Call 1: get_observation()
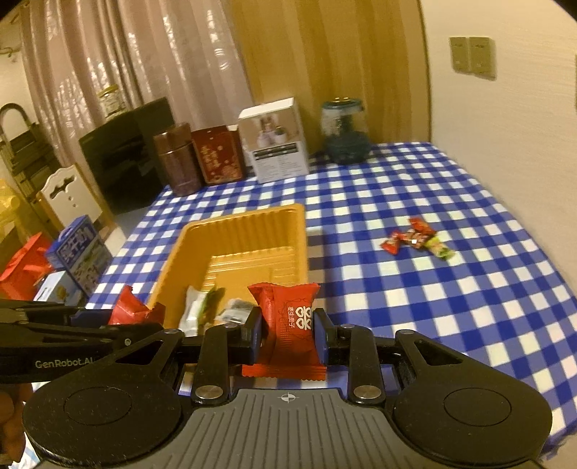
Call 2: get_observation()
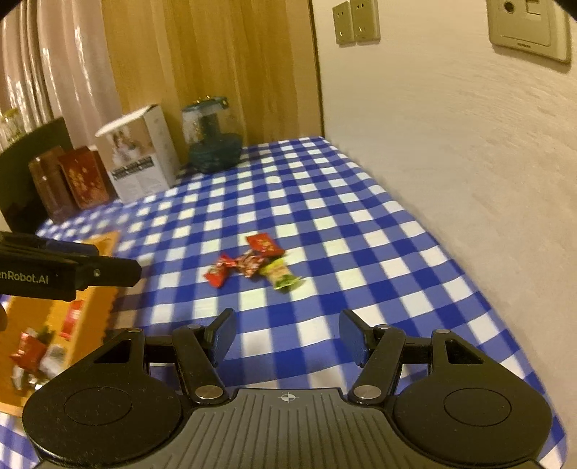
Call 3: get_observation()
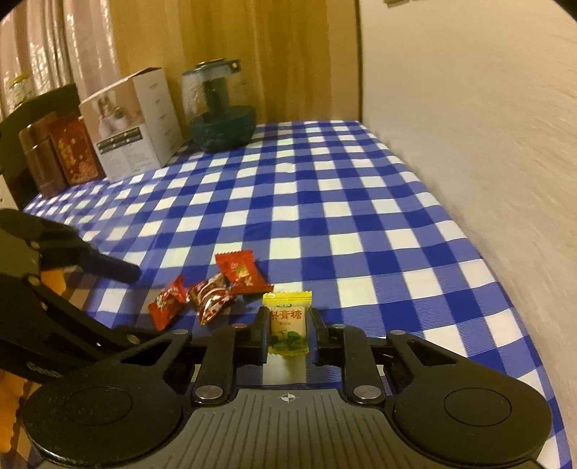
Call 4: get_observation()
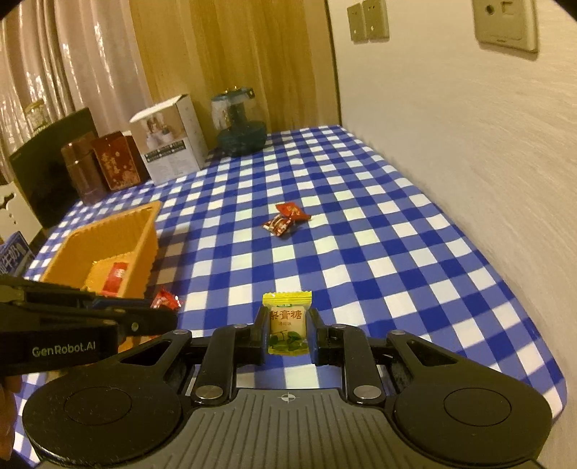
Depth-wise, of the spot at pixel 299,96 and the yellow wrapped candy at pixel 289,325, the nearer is the yellow wrapped candy at pixel 289,325.
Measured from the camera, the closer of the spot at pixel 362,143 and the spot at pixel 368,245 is the spot at pixel 368,245.
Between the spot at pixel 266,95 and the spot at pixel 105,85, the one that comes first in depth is the spot at pixel 266,95.
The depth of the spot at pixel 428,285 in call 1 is 33.0 cm.
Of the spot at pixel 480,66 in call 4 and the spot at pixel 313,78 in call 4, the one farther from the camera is the spot at pixel 313,78 in call 4.
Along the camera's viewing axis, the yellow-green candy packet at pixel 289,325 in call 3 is 13.8 cm out.
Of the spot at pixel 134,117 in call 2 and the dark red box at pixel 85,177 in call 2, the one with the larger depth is the dark red box at pixel 85,177 in call 2.
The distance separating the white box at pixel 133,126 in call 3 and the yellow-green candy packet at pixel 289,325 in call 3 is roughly 43.4 cm.
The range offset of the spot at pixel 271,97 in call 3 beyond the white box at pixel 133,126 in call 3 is 11.8 cm.
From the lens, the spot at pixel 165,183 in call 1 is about 88.0 cm away.
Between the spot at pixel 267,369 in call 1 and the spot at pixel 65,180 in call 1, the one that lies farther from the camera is the spot at pixel 65,180 in call 1.
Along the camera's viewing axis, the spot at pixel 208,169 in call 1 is 69.0 cm out.
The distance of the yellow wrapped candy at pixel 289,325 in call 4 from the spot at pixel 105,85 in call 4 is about 177.0 cm.
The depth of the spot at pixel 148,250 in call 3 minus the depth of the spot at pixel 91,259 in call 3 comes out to 9.9 cm.
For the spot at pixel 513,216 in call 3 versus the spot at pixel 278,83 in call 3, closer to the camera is the spot at pixel 513,216 in call 3.
